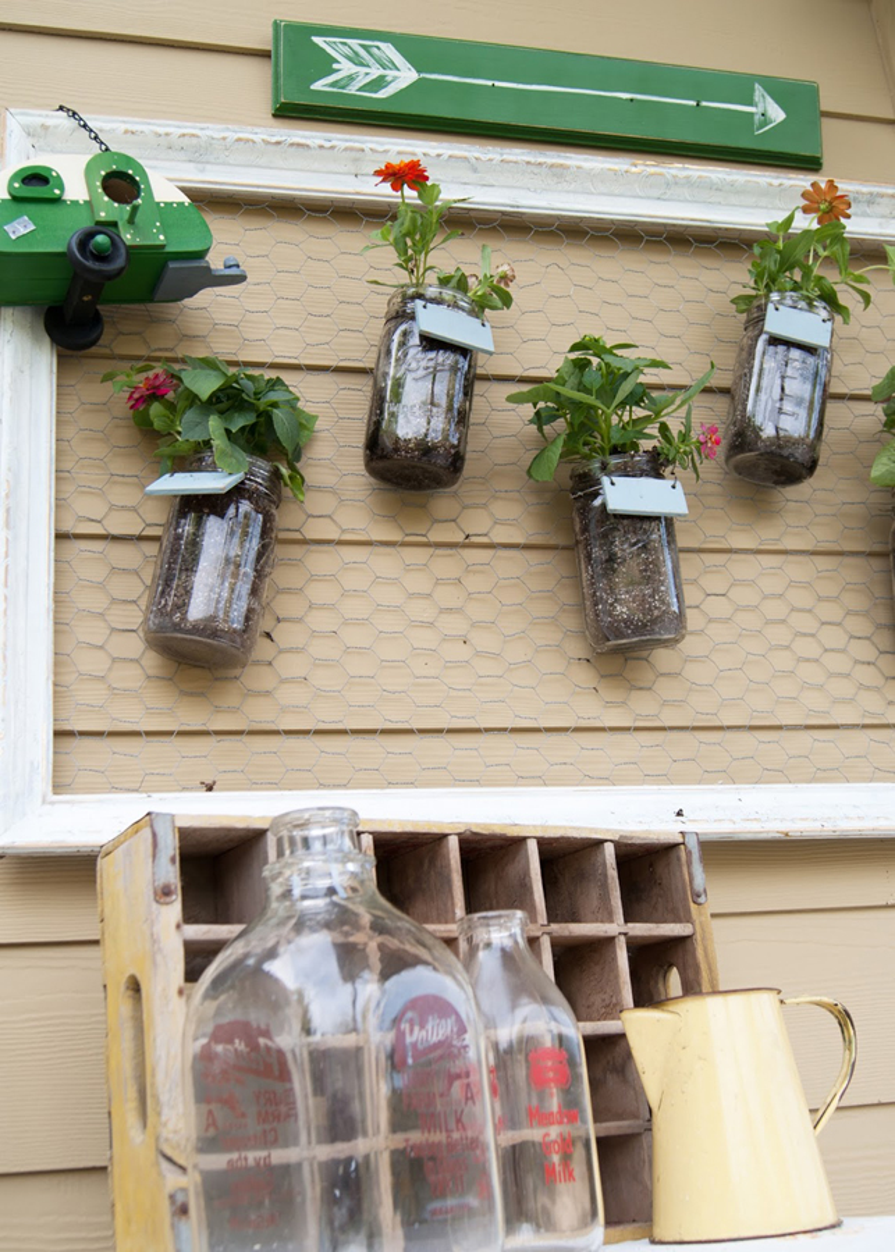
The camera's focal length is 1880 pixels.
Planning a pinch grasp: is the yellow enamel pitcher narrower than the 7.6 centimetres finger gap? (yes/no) No
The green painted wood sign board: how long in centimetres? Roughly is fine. It comes to about 51 centimetres.
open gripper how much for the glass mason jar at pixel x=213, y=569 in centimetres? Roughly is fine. About 9 centimetres, judging by the image.
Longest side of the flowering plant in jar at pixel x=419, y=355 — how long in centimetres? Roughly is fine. I'd put the flowering plant in jar at pixel x=419, y=355 at 27 centimetres.
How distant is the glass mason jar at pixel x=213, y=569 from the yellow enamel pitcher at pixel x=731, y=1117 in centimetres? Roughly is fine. It's about 58 centimetres.
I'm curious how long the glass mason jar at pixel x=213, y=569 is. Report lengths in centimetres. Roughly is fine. About 17 centimetres, I think.
